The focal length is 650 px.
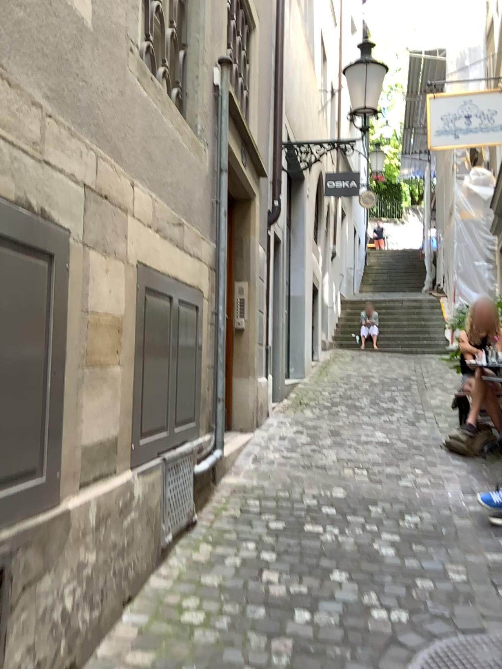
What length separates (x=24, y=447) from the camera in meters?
1.84

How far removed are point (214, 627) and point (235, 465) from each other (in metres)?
2.21

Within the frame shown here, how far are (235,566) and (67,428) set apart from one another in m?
1.29

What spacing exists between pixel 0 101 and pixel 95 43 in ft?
2.49

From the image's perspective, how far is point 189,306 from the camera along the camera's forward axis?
3672 mm

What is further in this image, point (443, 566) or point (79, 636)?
point (443, 566)

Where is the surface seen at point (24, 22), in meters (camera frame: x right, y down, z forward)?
(-0.64, -0.88, 1.83)

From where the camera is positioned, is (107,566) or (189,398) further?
(189,398)

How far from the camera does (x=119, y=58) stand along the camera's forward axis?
8.38 ft

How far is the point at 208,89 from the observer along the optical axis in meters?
4.21

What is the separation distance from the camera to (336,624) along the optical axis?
2.54m

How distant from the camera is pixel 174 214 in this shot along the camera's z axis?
3314 millimetres

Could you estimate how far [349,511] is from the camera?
3803mm

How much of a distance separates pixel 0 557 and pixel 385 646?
147 cm

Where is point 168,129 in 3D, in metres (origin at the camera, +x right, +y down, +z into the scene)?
(-0.41, -1.02, 3.22)

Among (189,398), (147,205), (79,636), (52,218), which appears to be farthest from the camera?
(189,398)

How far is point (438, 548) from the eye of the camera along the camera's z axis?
3.31m

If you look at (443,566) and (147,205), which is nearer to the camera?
(147,205)

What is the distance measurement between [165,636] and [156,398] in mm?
1056

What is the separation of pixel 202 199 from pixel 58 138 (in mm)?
1888

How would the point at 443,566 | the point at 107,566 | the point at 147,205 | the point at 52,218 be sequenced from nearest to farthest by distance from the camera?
the point at 52,218, the point at 107,566, the point at 147,205, the point at 443,566

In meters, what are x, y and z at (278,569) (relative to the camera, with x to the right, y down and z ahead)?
(0.13, 1.08, 3.00)

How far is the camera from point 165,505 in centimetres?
311
